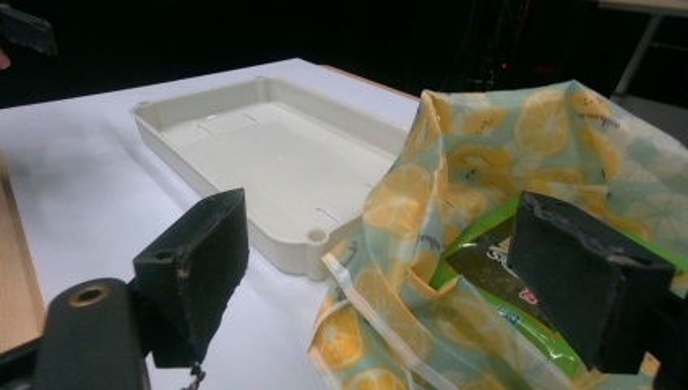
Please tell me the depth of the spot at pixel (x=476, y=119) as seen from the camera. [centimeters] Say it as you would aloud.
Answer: twenty-four centimetres
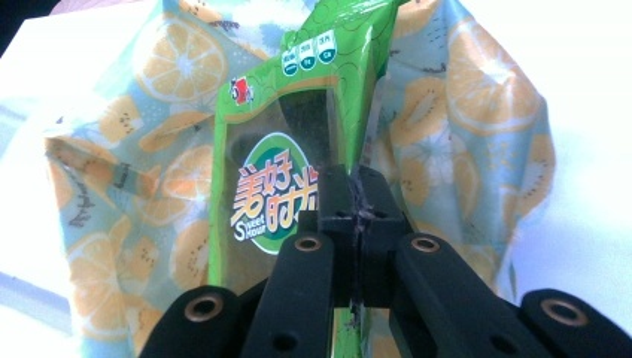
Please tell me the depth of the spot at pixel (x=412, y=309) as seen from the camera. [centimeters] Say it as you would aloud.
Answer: seven centimetres
